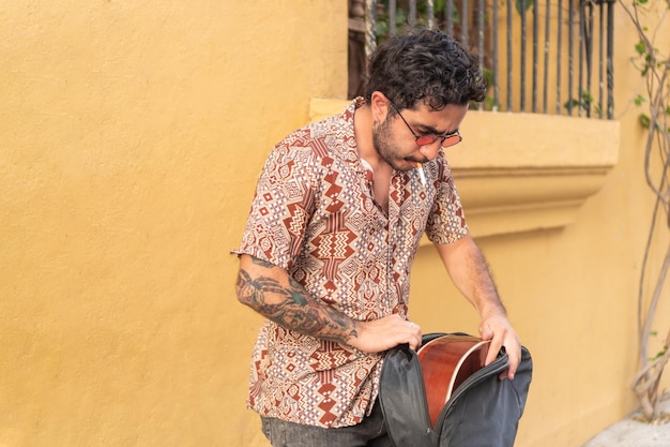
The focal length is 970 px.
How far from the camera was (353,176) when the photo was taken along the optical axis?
2.26 metres

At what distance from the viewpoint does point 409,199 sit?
7.88ft

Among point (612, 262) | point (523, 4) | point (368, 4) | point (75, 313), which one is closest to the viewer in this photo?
point (75, 313)

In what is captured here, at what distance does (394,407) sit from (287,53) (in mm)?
1502

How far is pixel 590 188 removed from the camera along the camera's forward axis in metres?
4.75

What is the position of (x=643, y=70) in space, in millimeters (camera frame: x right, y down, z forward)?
(1686, -836, 5320)

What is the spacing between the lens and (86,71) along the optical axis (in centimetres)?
271

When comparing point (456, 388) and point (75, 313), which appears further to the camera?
point (75, 313)

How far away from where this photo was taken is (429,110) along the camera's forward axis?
88.7 inches

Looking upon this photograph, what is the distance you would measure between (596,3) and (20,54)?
323 centimetres

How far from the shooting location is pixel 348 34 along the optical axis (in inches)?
151

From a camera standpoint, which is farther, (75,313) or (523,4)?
(523,4)

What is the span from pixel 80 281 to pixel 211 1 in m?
0.96

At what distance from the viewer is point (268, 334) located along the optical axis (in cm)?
239

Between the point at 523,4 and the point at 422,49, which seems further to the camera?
the point at 523,4

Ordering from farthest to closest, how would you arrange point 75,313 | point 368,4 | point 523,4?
point 523,4 > point 368,4 > point 75,313

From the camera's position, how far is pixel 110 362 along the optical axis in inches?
111

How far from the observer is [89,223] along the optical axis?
108 inches

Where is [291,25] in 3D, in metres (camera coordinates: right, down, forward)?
(-0.15, -0.67, 3.30)

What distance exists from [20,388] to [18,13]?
1000 mm

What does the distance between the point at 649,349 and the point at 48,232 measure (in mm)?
4342

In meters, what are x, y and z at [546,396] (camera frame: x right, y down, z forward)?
(1.07, 0.87, 4.93)

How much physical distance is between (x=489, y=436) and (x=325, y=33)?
5.62 ft
